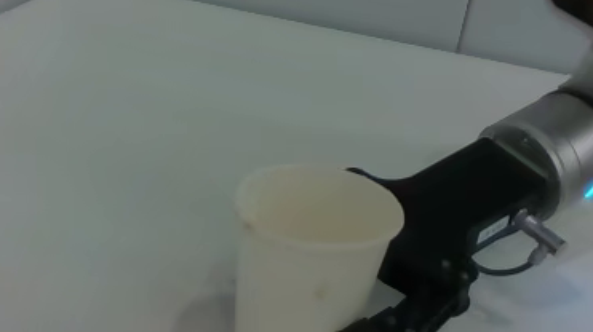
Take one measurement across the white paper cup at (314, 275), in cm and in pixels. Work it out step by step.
True size ≈ 6.0 cm
Edge pixels: (237, 275), (376, 275)
Apparent size = 376 - 237 = 139 px
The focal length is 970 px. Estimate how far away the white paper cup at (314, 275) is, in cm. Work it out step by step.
Distance = focal length · true size / apparent size = 970 · 6.0 / 139 = 41.9 cm
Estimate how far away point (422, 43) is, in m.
0.919
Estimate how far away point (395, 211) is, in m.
0.427
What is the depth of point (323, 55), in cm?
86.1
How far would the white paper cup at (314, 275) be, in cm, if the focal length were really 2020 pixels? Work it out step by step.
Distance = focal length · true size / apparent size = 2020 · 6.0 / 139 = 87.2 cm
